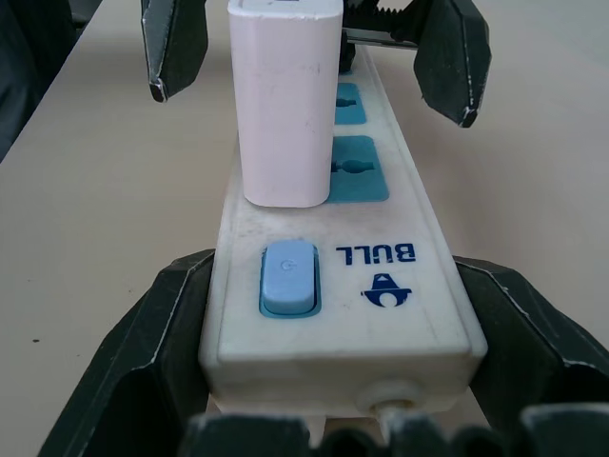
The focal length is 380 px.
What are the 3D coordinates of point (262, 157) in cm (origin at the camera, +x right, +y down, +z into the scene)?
(-0.9, -1.7, 8.9)

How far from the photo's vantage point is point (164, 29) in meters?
0.088

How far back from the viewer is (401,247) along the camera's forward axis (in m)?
0.088

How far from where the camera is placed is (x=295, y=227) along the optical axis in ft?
0.307

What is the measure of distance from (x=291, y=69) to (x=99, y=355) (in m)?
0.065

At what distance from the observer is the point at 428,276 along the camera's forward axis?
8.2 cm

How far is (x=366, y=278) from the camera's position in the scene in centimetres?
8.2

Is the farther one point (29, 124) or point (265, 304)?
point (29, 124)

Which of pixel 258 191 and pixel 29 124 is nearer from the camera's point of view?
pixel 258 191

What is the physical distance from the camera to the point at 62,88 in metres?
0.214

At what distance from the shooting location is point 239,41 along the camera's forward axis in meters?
0.076

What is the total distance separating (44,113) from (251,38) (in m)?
0.175

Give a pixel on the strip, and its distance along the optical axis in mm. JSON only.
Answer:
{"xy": [343, 286], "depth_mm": 81}

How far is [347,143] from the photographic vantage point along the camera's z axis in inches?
4.70

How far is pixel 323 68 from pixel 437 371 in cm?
6.5

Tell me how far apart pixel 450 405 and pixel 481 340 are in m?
0.020

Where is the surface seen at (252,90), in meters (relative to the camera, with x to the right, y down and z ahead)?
(-0.010, -0.029, 0.080)

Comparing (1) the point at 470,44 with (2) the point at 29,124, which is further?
(2) the point at 29,124
